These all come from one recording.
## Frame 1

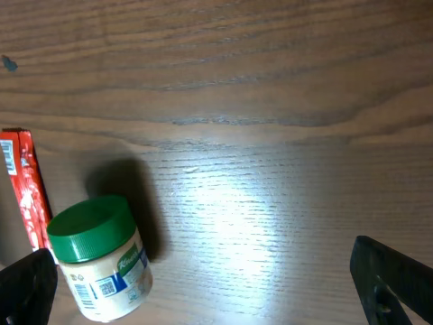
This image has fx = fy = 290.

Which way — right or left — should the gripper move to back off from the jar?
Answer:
right
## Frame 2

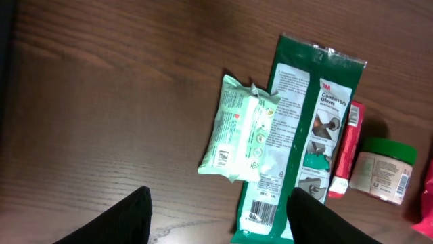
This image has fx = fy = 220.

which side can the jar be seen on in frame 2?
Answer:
right
